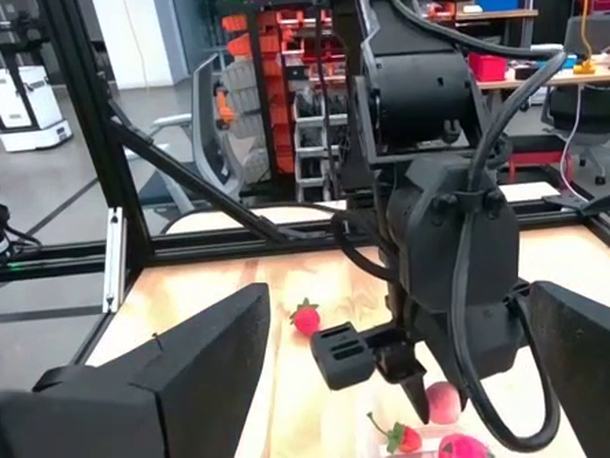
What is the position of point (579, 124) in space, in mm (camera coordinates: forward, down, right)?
(2462, -628, 1637)

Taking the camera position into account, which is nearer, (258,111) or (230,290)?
(230,290)

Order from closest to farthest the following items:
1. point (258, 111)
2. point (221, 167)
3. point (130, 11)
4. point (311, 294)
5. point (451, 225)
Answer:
point (451, 225) → point (311, 294) → point (221, 167) → point (258, 111) → point (130, 11)

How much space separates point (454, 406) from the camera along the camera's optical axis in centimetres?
34.1

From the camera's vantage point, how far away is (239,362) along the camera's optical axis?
0.287 feet

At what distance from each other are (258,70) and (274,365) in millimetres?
2241

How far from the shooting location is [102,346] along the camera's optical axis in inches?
22.71

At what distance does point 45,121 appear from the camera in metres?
4.352

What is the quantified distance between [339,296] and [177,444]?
0.543 meters

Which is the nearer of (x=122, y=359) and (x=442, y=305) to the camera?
(x=122, y=359)

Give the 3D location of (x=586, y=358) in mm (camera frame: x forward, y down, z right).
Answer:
(77, 24, 52)

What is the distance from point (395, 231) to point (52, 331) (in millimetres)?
2168

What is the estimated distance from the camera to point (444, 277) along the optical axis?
0.210 meters

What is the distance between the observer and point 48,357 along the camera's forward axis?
1867 millimetres

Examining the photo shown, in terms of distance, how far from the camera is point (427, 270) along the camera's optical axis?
209mm

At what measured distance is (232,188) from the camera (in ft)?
7.684

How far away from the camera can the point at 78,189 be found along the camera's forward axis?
3.510m

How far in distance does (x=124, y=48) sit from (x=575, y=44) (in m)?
4.795

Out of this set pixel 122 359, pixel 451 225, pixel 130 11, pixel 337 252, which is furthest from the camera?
pixel 130 11

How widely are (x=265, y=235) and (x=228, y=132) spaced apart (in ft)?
7.086

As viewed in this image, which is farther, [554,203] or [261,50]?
[261,50]

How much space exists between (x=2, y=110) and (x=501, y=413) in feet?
16.187

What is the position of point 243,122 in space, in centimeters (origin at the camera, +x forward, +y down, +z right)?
(270.8, -63.8, -36.0)
